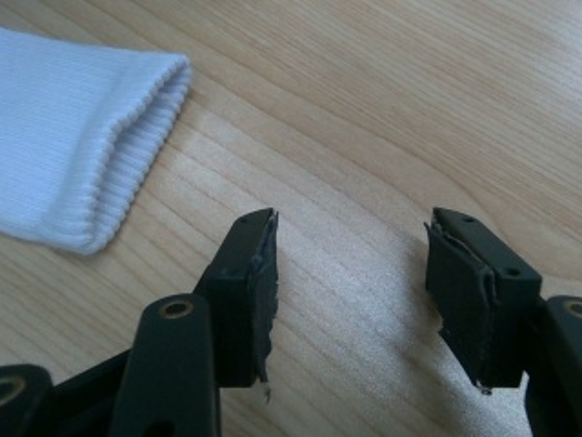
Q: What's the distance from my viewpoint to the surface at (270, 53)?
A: ~5.7 in
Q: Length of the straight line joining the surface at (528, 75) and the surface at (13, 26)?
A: ~7.6 in
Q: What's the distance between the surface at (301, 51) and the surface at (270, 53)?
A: ~0.4 in
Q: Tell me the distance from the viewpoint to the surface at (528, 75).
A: ~5.2 in
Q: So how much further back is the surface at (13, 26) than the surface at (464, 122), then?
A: ~1.3 in
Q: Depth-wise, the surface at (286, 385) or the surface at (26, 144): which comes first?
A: The surface at (286, 385)
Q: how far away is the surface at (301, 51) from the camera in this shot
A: ~5.7 in
